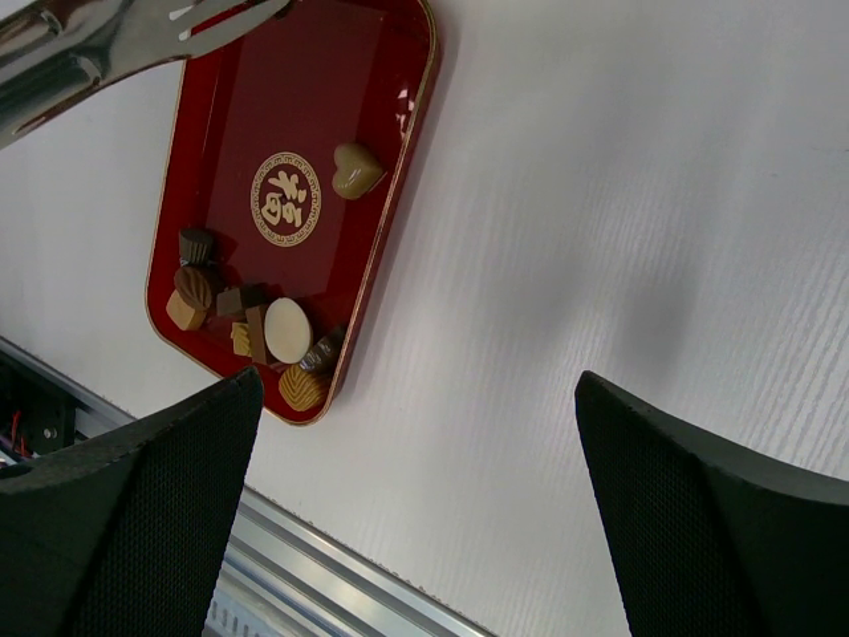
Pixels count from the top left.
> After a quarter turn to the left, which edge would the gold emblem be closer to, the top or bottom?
Bottom
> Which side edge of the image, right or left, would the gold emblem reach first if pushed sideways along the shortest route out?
Left
